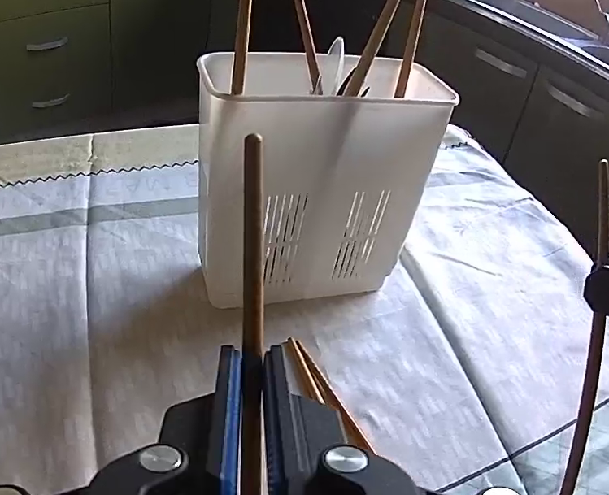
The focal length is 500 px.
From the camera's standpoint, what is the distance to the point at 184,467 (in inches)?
3.06

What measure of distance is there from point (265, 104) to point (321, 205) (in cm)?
7.9

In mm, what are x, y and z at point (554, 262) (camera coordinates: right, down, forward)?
(242, 15, 440)

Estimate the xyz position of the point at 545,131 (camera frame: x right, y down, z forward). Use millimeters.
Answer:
(490, -229, 909)

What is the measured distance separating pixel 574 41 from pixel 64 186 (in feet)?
3.49

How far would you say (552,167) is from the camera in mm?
921

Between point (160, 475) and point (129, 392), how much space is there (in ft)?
0.72

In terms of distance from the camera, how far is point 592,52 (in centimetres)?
97.2

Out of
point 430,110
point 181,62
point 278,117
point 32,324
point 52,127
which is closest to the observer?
point 278,117

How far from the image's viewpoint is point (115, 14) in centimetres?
152.2

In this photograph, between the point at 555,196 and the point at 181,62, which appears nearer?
the point at 555,196

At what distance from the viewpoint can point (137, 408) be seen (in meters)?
0.27

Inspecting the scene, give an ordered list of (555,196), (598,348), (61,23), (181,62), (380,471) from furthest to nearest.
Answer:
1. (181,62)
2. (61,23)
3. (555,196)
4. (598,348)
5. (380,471)

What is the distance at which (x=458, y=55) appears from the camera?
1.01 metres

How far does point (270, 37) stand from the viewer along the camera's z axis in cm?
150.4

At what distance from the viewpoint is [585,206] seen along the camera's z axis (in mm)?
884

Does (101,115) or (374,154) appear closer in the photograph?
(374,154)

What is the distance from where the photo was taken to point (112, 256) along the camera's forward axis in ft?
1.17

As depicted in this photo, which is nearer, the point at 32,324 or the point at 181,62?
the point at 32,324

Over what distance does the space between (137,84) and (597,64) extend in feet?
5.16

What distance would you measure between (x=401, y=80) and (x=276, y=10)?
4.258ft

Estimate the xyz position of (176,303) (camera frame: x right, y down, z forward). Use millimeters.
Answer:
(-87, 38, 332)

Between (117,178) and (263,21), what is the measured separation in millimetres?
1261
